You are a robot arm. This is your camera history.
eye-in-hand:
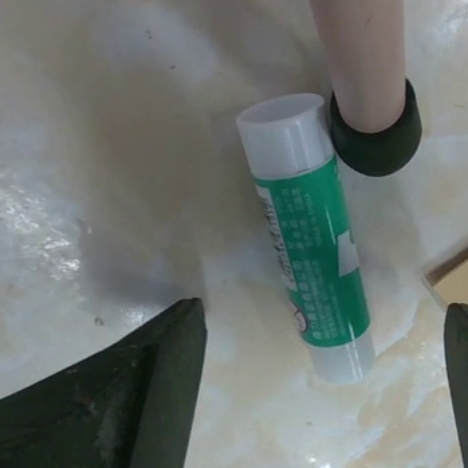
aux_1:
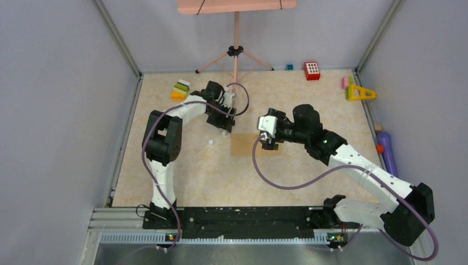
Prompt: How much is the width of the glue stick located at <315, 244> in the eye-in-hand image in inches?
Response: 0.7

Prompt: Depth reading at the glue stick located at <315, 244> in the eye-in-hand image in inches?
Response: 5.2

